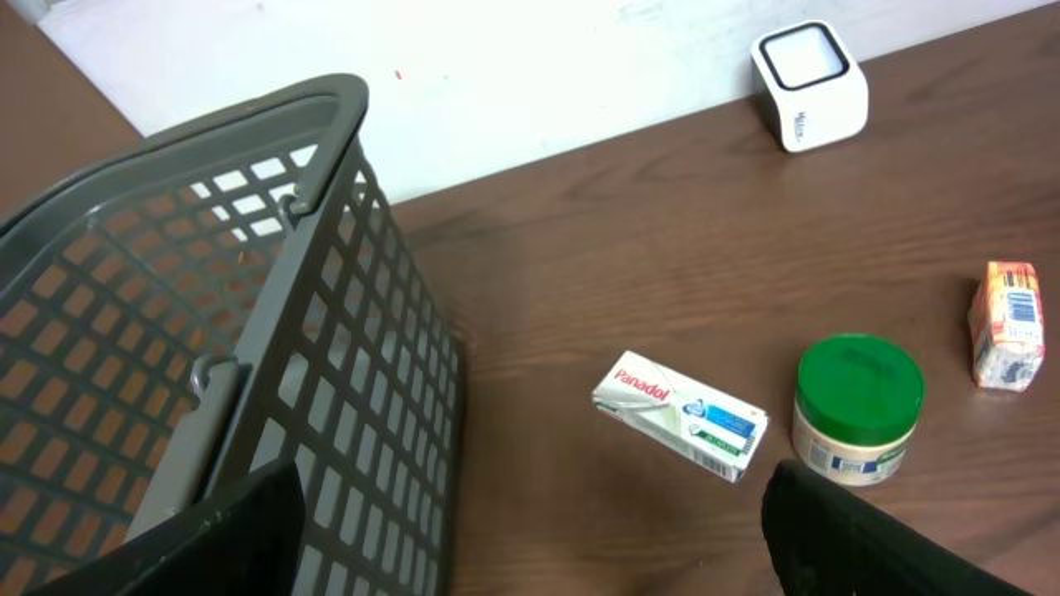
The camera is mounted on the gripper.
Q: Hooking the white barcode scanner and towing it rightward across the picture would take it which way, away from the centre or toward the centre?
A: away from the centre
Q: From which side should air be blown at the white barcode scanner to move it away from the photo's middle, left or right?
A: left
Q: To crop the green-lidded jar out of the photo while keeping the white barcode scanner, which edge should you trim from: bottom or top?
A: bottom
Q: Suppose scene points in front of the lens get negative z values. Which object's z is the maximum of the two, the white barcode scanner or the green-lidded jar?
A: the green-lidded jar
